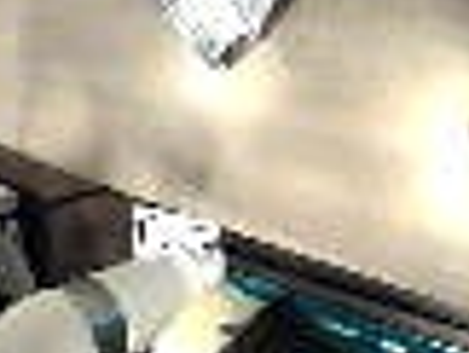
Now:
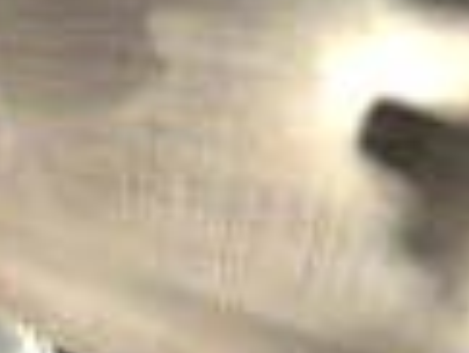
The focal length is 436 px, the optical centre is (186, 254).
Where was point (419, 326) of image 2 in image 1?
out of view
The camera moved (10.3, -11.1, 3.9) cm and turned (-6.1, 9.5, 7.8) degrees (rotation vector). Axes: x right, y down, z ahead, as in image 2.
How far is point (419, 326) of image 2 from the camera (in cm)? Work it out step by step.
Match in image 1: out of view, so can't triangulate
Depth by eye ≈ 16.1 cm
